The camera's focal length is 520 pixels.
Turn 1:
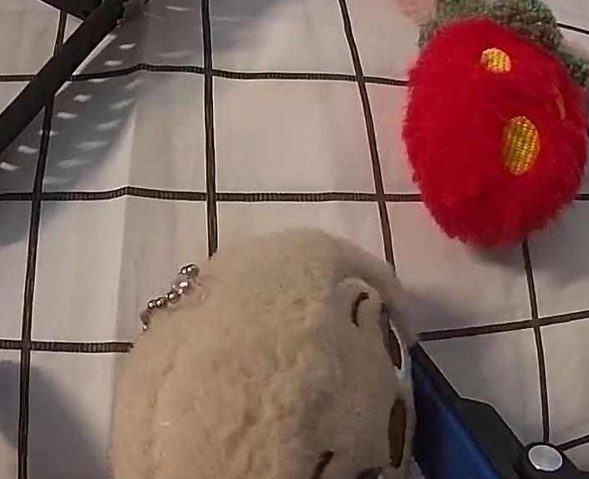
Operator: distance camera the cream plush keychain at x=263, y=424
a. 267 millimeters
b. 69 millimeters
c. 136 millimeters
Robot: b
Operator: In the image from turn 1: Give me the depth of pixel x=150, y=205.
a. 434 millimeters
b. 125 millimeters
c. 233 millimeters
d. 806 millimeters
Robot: b
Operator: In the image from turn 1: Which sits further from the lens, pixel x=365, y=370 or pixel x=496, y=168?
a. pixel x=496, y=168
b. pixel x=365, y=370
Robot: a
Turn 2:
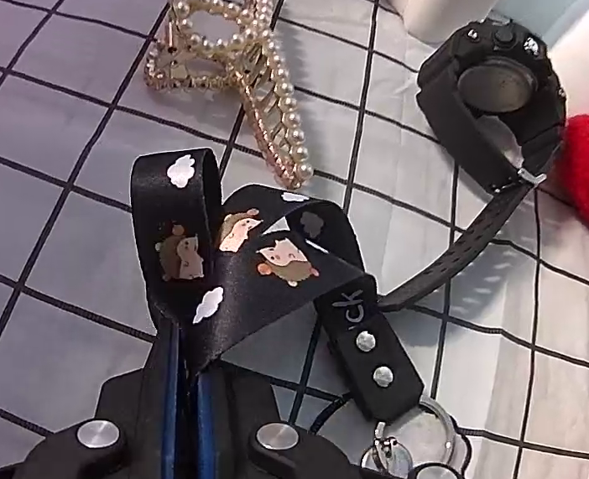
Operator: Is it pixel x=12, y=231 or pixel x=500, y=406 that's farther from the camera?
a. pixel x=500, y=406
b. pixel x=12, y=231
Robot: a
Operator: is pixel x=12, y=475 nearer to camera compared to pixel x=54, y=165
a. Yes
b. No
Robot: a
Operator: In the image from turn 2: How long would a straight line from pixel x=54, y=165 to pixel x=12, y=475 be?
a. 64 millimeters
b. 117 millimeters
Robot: b
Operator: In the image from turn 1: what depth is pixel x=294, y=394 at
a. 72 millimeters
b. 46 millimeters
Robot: a
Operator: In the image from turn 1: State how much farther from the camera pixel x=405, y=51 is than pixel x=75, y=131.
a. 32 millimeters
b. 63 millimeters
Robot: a
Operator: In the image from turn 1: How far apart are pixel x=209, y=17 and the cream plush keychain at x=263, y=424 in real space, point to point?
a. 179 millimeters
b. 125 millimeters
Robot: b
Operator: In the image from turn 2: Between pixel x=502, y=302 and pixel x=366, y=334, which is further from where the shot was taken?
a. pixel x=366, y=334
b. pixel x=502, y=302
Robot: b
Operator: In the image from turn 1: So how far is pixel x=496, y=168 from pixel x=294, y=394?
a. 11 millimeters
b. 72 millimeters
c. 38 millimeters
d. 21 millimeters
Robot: b
